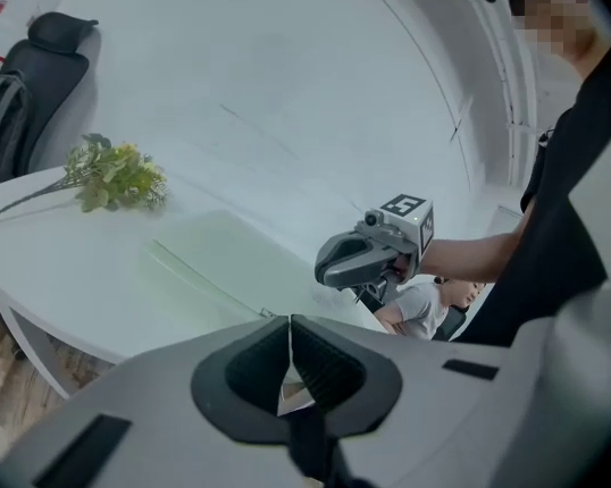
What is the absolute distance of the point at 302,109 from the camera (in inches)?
22.04

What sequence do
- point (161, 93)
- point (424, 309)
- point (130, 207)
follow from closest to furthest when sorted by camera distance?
point (130, 207) → point (161, 93) → point (424, 309)

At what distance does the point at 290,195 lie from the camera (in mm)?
721

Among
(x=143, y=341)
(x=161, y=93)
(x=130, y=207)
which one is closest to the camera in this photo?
(x=143, y=341)

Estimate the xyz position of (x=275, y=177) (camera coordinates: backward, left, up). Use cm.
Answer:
(-65.6, 12.0, 27.1)

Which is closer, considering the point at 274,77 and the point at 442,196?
the point at 274,77

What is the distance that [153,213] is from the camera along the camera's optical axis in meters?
0.254

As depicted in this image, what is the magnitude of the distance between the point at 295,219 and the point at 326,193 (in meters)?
0.192

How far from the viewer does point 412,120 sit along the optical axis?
78.4 cm

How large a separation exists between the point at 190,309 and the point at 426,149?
1.394 meters

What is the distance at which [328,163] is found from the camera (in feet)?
2.366

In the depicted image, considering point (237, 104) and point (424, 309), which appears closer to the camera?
point (237, 104)

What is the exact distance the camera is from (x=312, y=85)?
0.523 m

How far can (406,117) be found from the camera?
757mm

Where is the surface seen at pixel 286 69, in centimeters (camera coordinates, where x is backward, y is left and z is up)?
(-45.6, 5.1, 65.5)

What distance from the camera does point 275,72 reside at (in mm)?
447

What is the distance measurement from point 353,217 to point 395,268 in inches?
28.79

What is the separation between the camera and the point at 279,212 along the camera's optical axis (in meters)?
0.740

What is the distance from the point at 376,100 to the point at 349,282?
2.997ft

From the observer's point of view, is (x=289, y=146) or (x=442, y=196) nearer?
(x=289, y=146)

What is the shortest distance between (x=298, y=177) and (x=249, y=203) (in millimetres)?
236

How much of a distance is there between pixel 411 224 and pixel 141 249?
36.8cm

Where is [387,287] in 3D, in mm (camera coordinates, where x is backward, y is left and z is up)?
(-252, -126, -68)
